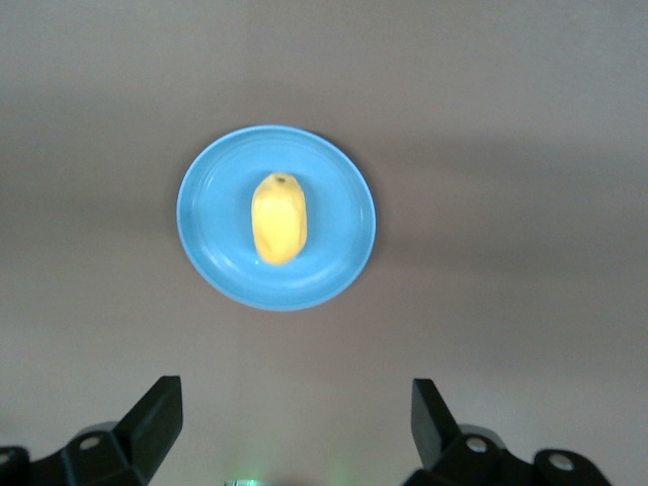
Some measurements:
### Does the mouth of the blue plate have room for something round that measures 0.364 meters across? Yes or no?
No.

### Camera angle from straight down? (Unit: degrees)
25°.

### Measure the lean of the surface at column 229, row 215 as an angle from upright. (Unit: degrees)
84°.

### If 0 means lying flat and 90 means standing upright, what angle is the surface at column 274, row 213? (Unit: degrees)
7°.

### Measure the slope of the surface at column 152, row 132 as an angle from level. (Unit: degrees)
0°.

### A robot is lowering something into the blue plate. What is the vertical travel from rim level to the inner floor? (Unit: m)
0.018 meters.

